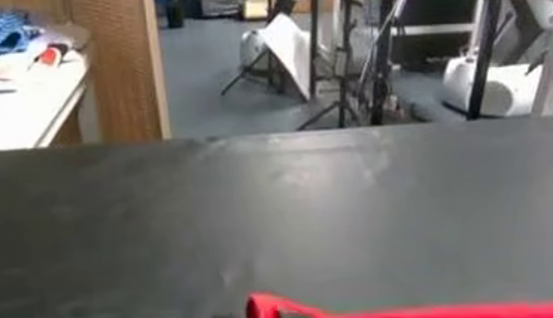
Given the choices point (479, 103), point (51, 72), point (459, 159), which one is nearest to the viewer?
point (459, 159)

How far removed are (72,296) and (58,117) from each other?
1.565 ft

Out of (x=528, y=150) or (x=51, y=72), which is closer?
(x=528, y=150)

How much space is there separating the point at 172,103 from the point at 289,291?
298.4 centimetres

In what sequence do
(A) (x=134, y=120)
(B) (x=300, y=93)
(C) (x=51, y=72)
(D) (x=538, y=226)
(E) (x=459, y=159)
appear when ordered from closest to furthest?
(D) (x=538, y=226), (E) (x=459, y=159), (C) (x=51, y=72), (A) (x=134, y=120), (B) (x=300, y=93)

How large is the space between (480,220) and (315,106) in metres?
2.711

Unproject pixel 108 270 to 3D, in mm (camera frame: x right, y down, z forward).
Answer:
(-107, 70, 298)

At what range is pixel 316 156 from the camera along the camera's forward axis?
17.99 inches

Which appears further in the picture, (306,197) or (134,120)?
(134,120)

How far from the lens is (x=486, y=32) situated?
2269mm

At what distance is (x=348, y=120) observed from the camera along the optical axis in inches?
101.39

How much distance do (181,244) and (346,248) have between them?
0.111 m

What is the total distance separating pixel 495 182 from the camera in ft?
1.342

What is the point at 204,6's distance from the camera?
6.002 metres

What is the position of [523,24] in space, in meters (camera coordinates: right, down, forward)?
(1.312, -0.705, 2.770)

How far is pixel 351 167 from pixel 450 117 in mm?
2612

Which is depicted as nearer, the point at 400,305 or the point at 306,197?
the point at 400,305

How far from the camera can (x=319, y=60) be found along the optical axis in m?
3.319

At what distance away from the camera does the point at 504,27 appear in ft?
9.480

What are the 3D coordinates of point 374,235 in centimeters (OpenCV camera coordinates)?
(6.7, 5.3, 33.9)

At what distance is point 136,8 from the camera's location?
33.13 inches

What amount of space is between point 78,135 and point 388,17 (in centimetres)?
149.0

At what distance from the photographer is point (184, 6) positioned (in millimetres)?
6280
